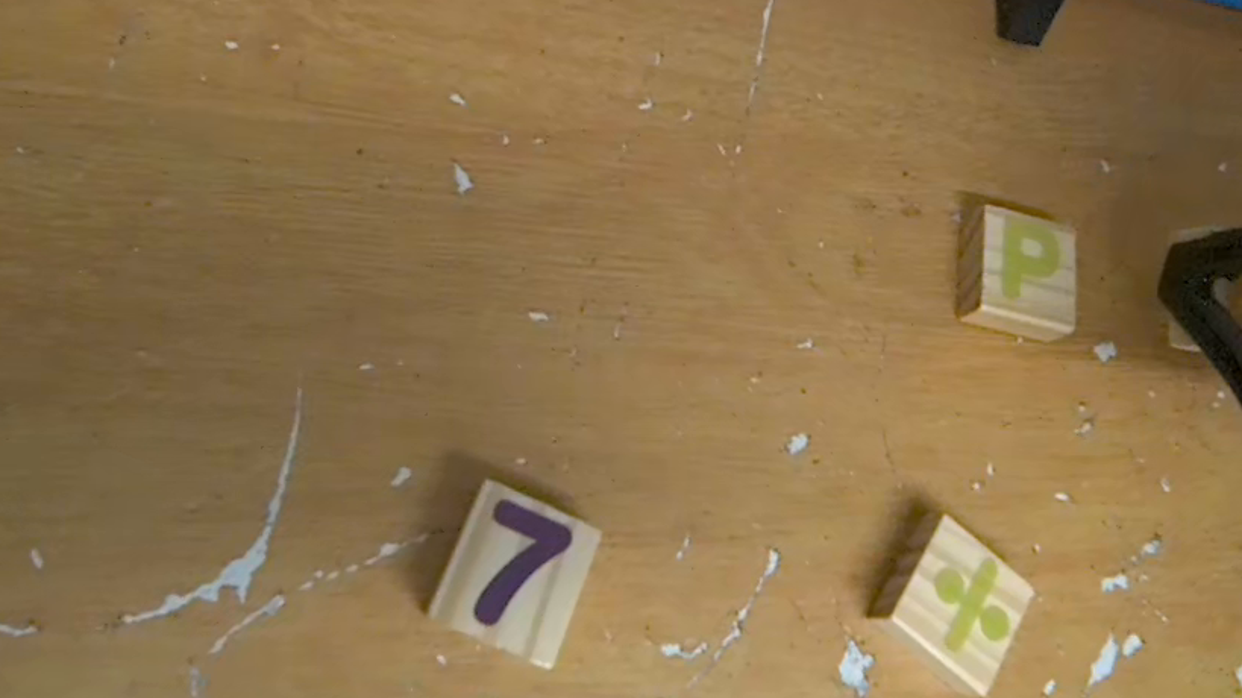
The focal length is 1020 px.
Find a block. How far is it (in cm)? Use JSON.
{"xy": [514, 574], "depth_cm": 22.4}
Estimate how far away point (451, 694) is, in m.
0.225
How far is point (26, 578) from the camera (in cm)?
20.8
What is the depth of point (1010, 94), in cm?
32.3
